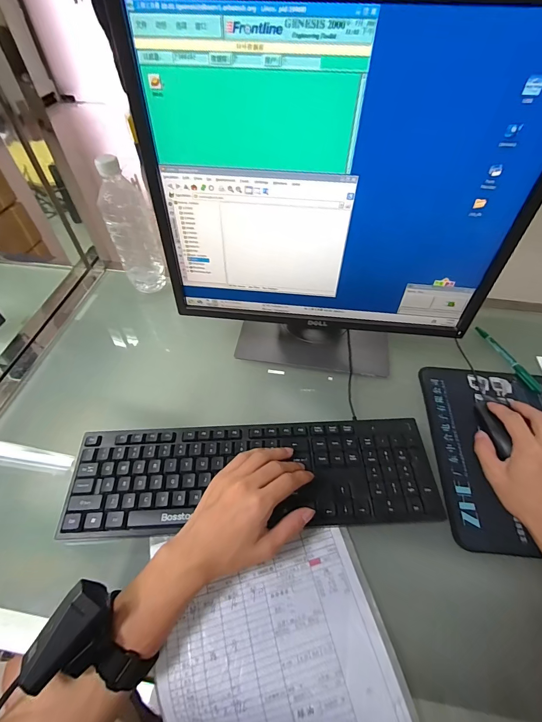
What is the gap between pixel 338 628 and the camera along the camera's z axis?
1.073 ft

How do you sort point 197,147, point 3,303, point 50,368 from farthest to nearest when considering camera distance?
point 3,303
point 50,368
point 197,147

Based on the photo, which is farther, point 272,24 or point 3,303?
point 3,303

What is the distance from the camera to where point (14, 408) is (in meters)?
0.50

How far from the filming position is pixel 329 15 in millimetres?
260

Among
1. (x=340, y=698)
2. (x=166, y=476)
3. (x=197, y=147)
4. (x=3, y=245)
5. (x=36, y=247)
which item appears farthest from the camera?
(x=36, y=247)

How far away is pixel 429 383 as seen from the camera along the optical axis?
1.684 ft

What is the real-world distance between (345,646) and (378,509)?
0.429 ft

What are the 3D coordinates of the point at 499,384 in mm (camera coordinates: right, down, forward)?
(350, 36, 513)

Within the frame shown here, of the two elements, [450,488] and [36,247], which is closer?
[450,488]

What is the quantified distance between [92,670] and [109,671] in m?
0.01

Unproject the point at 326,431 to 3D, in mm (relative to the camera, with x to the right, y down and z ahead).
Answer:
(72, 91, 435)

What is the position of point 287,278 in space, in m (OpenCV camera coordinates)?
(0.021, -0.107, 0.436)

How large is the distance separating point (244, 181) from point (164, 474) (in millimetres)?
344

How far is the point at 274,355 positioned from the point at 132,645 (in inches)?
15.10

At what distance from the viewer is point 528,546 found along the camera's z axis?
373mm

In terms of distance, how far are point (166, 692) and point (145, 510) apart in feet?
0.52

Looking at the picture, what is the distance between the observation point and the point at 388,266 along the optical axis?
421mm

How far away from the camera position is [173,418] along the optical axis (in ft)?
1.92

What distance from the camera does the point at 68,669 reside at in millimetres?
262

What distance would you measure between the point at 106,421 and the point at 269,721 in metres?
0.42

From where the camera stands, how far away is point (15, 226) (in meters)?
1.43
